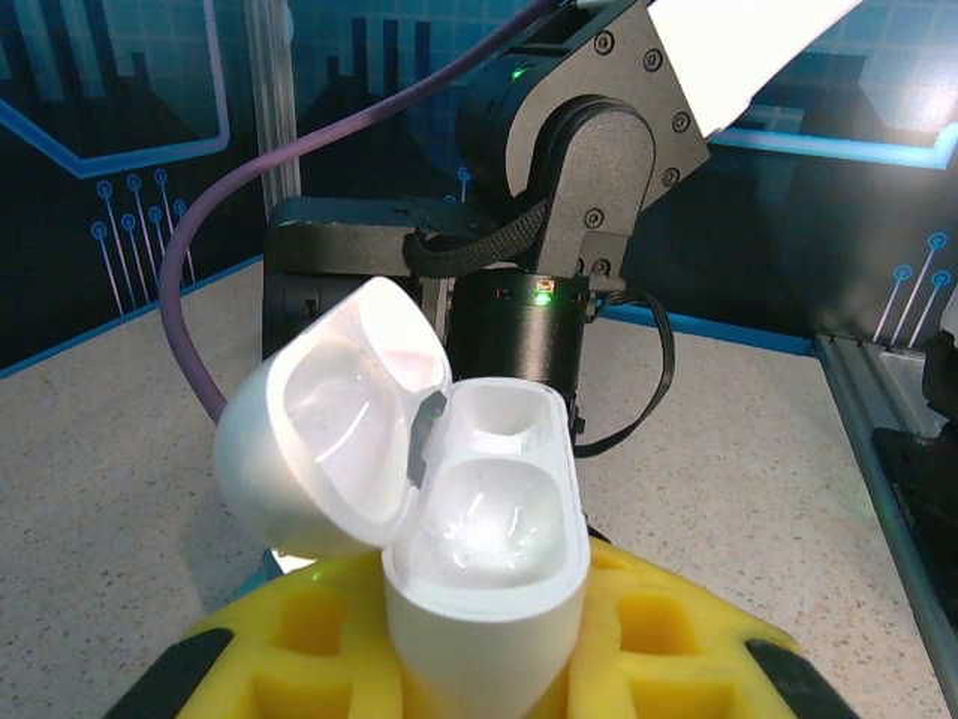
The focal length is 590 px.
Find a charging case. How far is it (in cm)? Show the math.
Location: (487, 547)
Edges: (288, 347), (577, 634)
Span in pixels = sqrt((577 - 288)^2 + (634 - 347)^2) = 407 px
Actual span ≈ 4.1 cm
Distance from the camera = focal length * actual span / span in pixels = 590 * 4.1 / 407 = 5.9 cm
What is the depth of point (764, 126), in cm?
61.9
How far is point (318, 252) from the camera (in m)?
0.190
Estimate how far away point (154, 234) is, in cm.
66.9
